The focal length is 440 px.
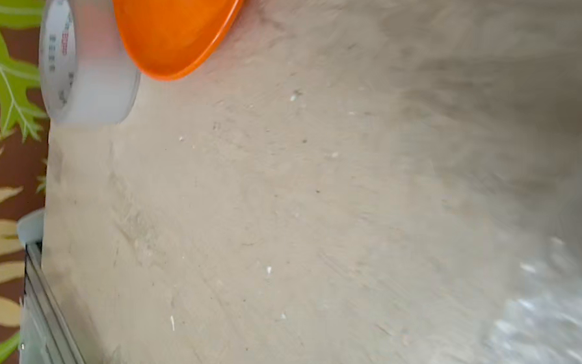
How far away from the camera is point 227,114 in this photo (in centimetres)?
22.9

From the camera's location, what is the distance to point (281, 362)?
0.703 ft

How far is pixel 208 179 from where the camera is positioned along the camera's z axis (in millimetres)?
245

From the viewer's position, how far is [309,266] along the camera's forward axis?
0.20m

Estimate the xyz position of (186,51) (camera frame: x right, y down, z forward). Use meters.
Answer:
(-0.056, -0.066, 0.226)

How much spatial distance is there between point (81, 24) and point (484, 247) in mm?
246

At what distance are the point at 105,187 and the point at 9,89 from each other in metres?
0.22

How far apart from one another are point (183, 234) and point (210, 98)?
0.08 m

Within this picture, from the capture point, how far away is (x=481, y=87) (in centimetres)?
15.0

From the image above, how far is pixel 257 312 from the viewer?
0.22 meters

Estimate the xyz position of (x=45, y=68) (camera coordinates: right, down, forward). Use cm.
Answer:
(-18.9, -8.3, 30.2)

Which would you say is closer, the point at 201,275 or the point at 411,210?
the point at 411,210

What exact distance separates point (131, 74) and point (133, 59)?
1.23 inches

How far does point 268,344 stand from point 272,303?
0.02 metres

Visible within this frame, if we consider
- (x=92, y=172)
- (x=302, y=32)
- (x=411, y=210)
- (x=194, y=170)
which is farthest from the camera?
(x=92, y=172)

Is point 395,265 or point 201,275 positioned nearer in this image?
point 395,265

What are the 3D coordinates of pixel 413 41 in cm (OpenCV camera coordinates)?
(3.9, -4.4, 16.2)

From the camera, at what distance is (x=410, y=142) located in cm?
16.5

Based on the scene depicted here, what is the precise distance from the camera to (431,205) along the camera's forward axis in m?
0.16

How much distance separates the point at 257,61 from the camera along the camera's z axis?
212mm

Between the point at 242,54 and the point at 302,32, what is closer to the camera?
the point at 302,32

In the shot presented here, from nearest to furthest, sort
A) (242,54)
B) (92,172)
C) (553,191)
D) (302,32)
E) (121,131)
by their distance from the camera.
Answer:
1. (553,191)
2. (302,32)
3. (242,54)
4. (121,131)
5. (92,172)

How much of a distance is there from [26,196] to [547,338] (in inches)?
21.29
